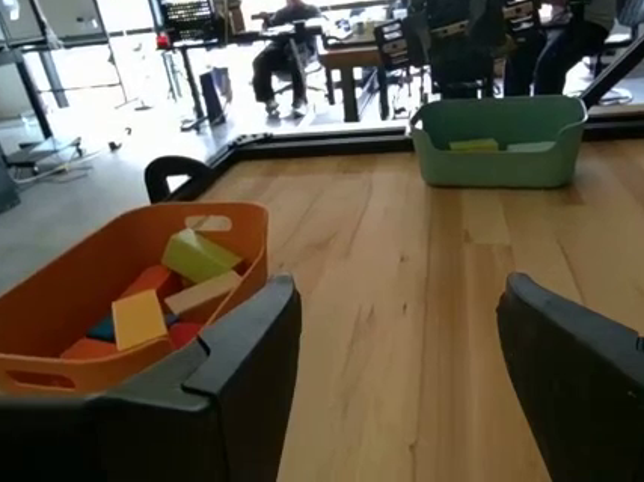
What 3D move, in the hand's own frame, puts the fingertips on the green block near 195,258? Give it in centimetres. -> Left: 13.9 centimetres, then down: 11.3 centimetres, then forward: 26.4 centimetres
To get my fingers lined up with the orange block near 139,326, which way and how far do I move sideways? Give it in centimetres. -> Left: 14.3 centimetres
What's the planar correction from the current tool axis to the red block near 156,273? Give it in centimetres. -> Left: 17.8 centimetres, then down: 13.2 centimetres
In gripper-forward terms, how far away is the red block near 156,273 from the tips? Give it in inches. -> 10.8 inches
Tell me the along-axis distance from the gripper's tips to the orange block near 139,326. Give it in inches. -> 6.4 inches
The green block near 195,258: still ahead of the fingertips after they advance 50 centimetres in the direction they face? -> No
